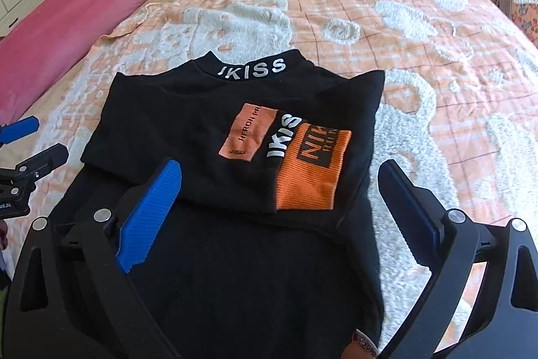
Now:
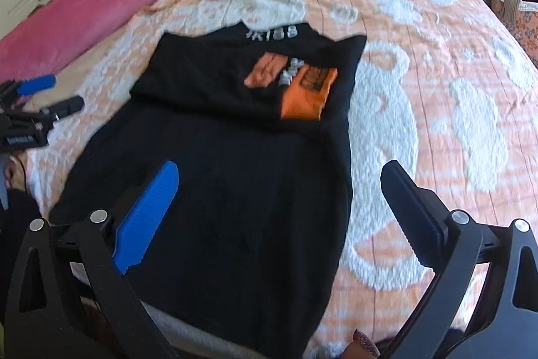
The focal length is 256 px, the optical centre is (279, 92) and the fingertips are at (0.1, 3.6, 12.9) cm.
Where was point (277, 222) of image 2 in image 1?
[288, 349]
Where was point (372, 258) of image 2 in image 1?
out of view
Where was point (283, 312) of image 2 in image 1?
out of view
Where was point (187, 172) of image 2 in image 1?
[160, 285]
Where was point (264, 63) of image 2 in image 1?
[245, 121]
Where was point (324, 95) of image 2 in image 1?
[336, 171]
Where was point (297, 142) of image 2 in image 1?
[305, 244]
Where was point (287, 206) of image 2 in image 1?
[299, 332]
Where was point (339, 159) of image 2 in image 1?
[365, 269]
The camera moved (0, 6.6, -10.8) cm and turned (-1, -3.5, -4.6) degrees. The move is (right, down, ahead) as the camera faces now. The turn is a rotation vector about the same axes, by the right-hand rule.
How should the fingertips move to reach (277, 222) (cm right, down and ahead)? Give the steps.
Match in image 1: (288, 349)
Lens distortion: too large to triangulate
Estimated depth: about 22.9 cm
Right of the camera: about -0.2 cm
Down from the camera: about 12.8 cm
From the fingertips = (right, down, depth) - fingertips = (-0.2, 12.8, 22.9) - (0.1, 3.6, 12.9) = (-0.3, 9.2, 10.0) cm
Would closing now pinch that exact spot? no
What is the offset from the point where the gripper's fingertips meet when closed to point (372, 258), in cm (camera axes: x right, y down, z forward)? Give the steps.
Match in image 1: out of view, so can't triangulate
Estimated depth: about 19.5 cm
Right of the camera: about 8.9 cm
Down from the camera: about 15.9 cm
From the fingertips = (right, down, depth) - fingertips = (8.9, 15.9, 19.5) - (0.1, 3.6, 12.9) = (8.8, 12.3, 6.6) cm
Would closing now pinch that exact spot? no
